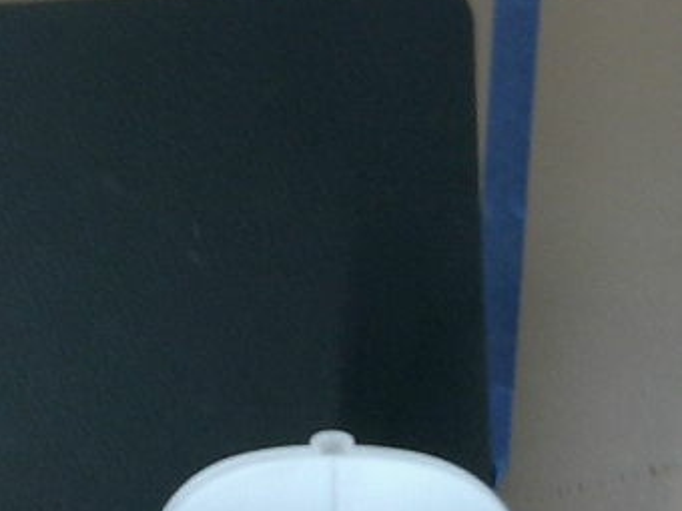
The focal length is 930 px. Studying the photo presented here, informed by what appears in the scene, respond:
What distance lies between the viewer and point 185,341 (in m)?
0.20

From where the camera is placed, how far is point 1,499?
0.20 meters

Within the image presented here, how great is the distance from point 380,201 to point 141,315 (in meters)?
0.06

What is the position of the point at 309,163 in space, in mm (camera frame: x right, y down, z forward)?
(-7, -20, 203)

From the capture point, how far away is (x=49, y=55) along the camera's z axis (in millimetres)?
196

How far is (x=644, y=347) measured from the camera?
0.21 metres

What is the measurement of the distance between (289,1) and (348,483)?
0.11 metres

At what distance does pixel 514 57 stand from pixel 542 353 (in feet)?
0.21

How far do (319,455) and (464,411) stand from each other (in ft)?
0.29

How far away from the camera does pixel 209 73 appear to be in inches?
7.88

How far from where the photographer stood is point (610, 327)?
214 millimetres

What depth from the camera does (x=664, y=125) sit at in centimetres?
21.2

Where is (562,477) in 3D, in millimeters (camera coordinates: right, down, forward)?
(51, 52, 215)

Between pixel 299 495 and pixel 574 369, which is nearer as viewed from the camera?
pixel 299 495

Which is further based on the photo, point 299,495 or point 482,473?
point 482,473

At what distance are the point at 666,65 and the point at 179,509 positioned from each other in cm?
14.7

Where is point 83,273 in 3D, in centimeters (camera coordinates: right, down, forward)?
(-5.6, 0.4, 20.0)

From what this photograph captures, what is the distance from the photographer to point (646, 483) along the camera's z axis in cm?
21.8

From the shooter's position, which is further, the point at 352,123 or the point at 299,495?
the point at 352,123

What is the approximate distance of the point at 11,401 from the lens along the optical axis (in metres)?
0.20
